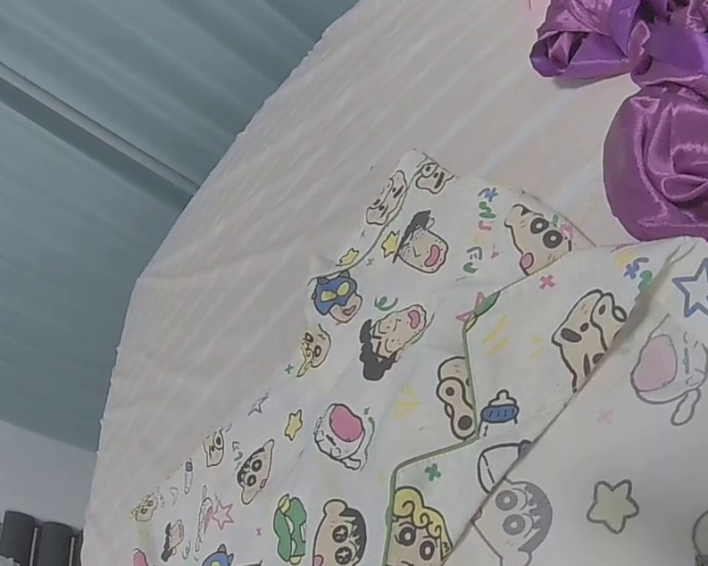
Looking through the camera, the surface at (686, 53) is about 173 mm away.
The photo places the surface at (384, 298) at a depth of 324 mm.
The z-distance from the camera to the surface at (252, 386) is 450 mm.
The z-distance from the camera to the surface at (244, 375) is 475 mm.
